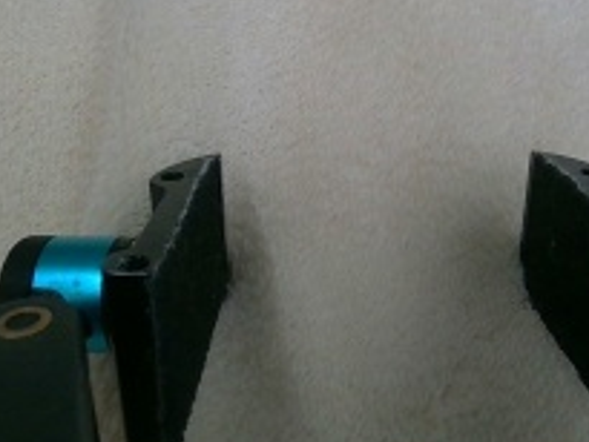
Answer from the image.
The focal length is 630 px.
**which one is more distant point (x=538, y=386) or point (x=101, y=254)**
point (x=538, y=386)

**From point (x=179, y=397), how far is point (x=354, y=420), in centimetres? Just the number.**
6.6

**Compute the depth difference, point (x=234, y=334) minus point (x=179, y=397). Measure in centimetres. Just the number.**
5.6

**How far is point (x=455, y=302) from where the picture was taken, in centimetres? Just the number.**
14.5

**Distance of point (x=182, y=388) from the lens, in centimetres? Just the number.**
8.3

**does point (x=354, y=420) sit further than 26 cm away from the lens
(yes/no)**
no

